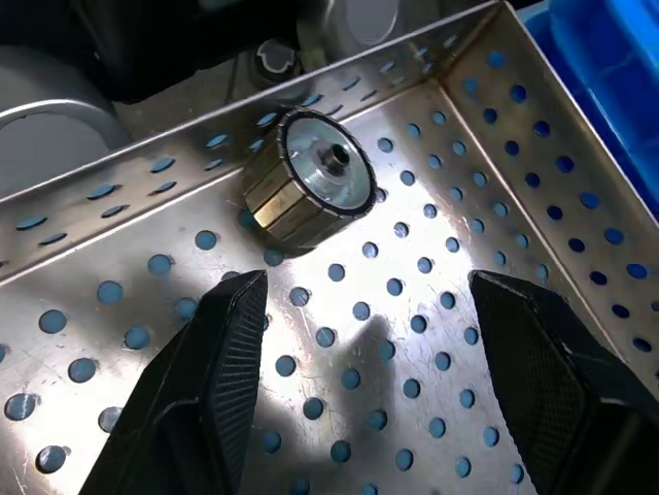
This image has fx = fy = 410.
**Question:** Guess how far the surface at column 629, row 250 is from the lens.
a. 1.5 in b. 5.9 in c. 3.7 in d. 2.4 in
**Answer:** b

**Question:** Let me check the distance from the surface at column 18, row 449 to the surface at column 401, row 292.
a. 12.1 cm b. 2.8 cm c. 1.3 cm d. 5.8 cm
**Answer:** a

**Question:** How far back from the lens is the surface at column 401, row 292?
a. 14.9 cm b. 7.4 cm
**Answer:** a

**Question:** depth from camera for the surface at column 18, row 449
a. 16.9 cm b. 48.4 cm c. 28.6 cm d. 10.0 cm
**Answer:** d

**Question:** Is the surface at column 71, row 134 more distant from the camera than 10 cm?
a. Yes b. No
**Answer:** a

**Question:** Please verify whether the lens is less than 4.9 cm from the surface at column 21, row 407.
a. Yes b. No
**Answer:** b

